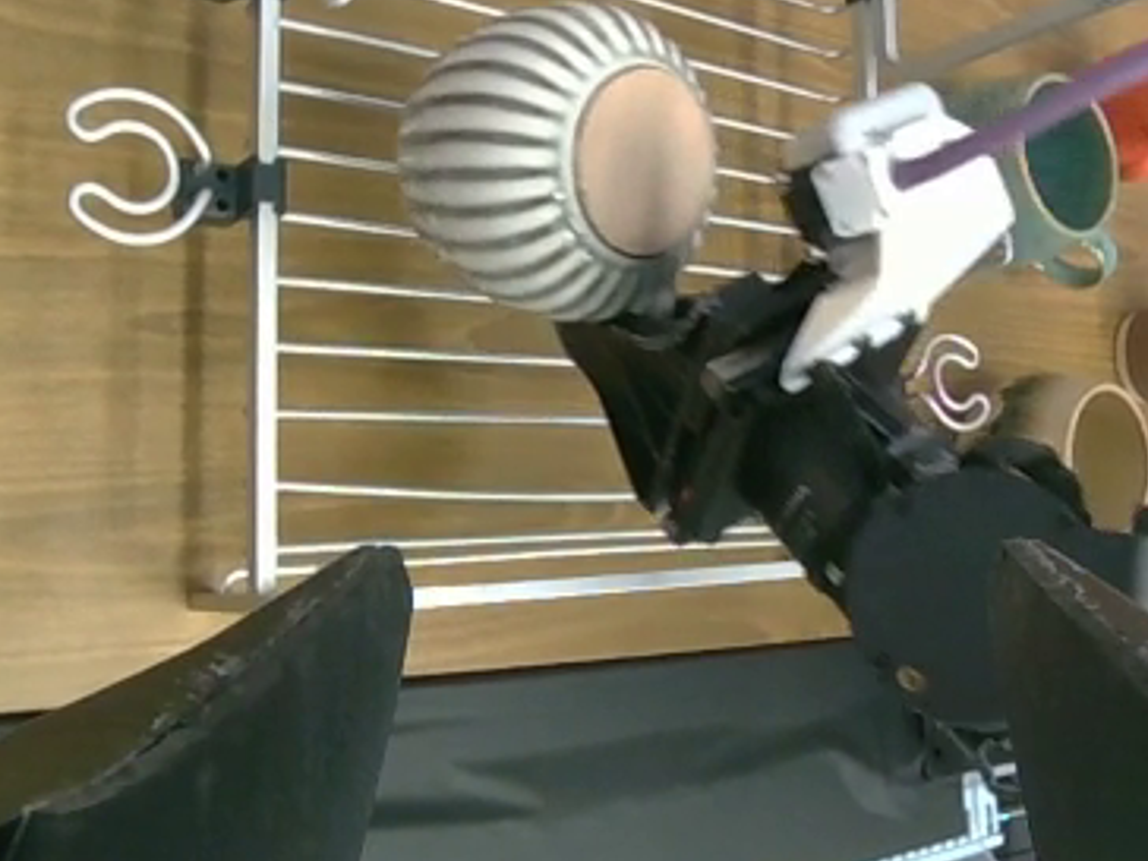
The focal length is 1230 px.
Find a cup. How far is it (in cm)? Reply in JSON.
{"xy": [550, 159], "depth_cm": 36.7}
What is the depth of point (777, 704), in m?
0.616
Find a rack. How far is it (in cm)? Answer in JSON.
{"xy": [417, 439], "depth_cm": 50.7}
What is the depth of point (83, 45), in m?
0.436
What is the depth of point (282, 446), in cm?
47.1
